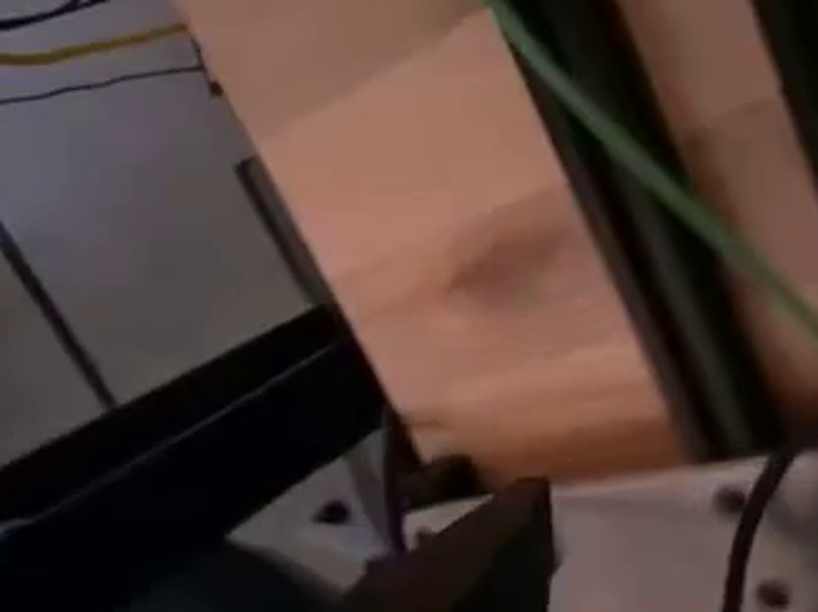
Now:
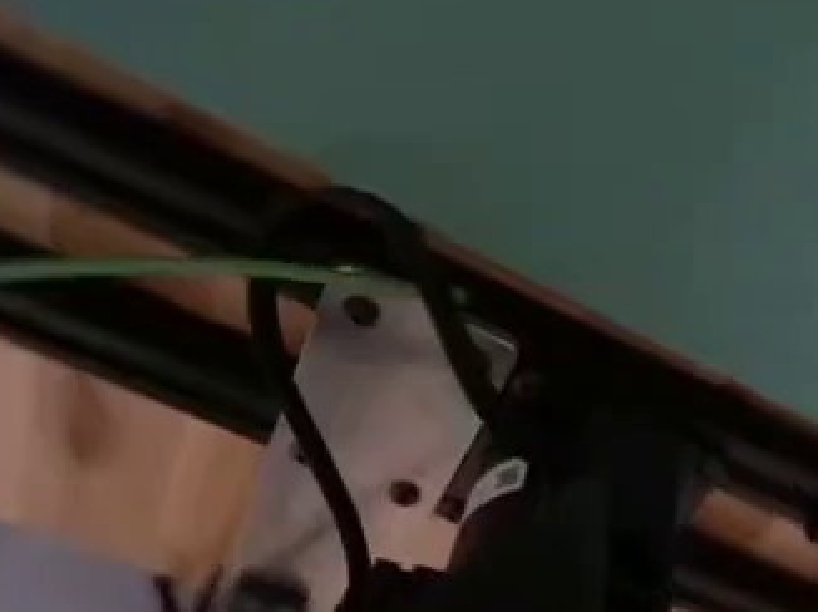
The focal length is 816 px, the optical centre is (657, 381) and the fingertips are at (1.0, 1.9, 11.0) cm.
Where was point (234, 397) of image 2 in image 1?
[707, 368]
